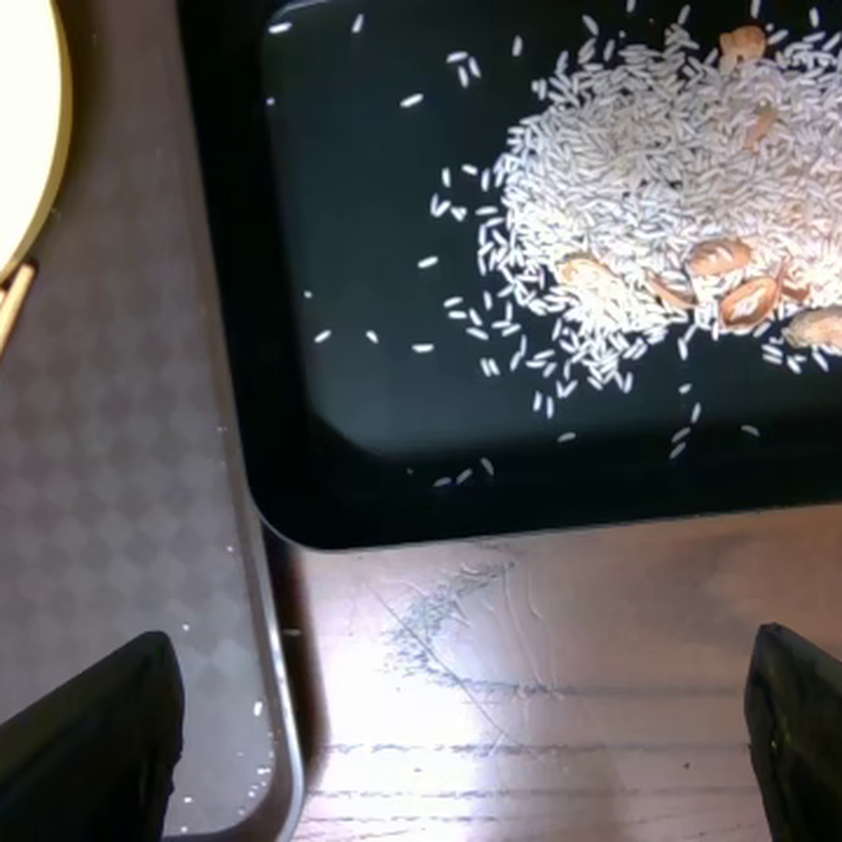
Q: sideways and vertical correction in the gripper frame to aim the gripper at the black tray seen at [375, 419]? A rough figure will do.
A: The in-plane displacement from the gripper axis to the black tray seen at [375, 419] amounts to 26 mm to the left and 38 mm down.
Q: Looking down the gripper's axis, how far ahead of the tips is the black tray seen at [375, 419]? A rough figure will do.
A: The approach-axis offset between the TCP and the black tray seen at [375, 419] is 165 mm.
